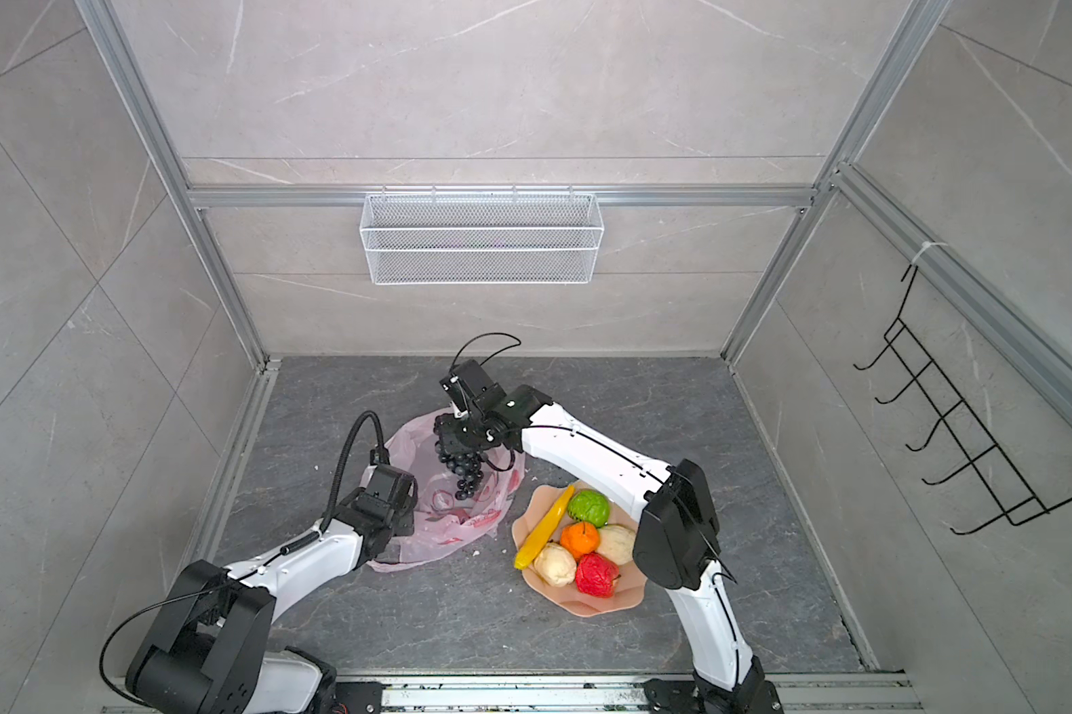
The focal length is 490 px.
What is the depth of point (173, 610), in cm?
44.5
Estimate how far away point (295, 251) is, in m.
1.05
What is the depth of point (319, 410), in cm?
111.8
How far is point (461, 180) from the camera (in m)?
0.93
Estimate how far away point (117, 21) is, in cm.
74.0
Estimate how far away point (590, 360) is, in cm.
123.1
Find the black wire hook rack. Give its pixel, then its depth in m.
(1017, 500), 0.594 m
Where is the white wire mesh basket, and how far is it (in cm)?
(434, 225), 93.8 cm
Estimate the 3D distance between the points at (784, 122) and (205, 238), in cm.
109.5
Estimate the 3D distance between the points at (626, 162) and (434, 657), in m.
0.92
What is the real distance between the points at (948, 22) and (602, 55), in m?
0.49
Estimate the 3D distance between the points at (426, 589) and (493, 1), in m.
0.93
